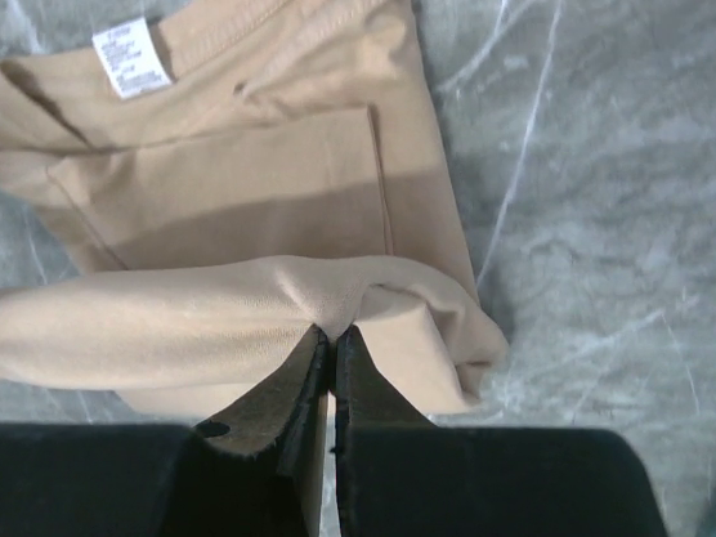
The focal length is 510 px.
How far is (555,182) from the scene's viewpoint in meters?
0.220

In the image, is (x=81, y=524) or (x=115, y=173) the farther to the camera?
(x=115, y=173)

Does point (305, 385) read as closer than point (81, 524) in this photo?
No

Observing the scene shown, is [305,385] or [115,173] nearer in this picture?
[305,385]

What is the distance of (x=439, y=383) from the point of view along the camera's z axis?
23.5 cm

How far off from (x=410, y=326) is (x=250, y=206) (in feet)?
0.335

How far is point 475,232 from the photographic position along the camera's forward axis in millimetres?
243

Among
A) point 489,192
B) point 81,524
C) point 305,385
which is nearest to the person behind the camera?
point 81,524

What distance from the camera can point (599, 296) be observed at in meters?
0.242

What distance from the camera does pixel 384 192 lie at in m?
0.232

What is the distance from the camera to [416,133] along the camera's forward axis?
8.48 inches

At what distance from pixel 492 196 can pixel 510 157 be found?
19 millimetres

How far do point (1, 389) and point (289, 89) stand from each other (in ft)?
1.414

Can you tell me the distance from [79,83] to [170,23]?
6.9 cm

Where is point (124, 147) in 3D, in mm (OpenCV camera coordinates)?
(-126, -65, 271)

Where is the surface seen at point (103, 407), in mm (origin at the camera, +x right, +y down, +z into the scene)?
(-216, 118, 424)

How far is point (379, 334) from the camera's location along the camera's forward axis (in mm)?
220

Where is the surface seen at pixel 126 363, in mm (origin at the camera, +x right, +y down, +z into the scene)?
(-98, 41, 213)

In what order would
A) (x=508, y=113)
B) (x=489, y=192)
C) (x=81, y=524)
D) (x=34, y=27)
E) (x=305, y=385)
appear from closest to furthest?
1. (x=81, y=524)
2. (x=305, y=385)
3. (x=508, y=113)
4. (x=489, y=192)
5. (x=34, y=27)

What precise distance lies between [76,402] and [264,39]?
1.200ft

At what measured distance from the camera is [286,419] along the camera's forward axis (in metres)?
0.079

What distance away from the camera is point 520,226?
235 mm

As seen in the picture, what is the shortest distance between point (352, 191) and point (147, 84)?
0.379 ft
